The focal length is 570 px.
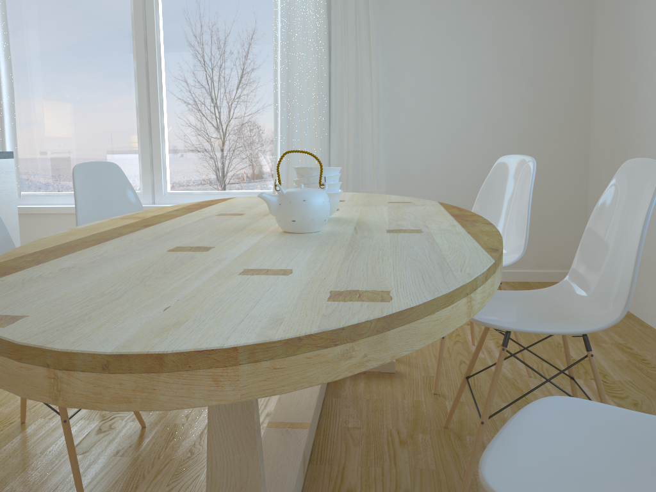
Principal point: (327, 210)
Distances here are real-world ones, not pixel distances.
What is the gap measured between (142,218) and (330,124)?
2221mm

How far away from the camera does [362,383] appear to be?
2.28 m

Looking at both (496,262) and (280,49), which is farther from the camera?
(280,49)

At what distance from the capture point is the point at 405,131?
3.89 m

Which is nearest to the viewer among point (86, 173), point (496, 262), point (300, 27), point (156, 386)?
point (156, 386)

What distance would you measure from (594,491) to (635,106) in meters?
2.81

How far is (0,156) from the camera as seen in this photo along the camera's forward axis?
300 centimetres

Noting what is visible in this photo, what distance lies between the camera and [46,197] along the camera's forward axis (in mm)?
4268

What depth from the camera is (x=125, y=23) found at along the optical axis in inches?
161

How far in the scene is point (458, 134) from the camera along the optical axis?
12.7 feet

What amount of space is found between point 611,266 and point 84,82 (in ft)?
12.5

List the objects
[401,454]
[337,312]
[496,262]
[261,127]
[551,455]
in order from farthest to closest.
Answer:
[261,127] → [401,454] → [496,262] → [551,455] → [337,312]

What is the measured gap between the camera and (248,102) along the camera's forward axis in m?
4.07

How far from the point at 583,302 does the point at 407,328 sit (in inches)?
44.1

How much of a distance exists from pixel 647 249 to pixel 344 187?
1.84 m

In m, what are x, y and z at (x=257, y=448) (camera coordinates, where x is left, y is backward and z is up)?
(0.14, -1.10, -0.46)

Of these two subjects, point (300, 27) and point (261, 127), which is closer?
point (300, 27)

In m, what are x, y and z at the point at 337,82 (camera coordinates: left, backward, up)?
(-0.06, -3.83, 0.86)

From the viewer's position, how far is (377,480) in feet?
5.28

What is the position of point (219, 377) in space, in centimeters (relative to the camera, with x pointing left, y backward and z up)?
(12, -63, -18)

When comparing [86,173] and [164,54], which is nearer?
[86,173]

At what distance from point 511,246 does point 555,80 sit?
191 centimetres

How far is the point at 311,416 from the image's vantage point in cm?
180
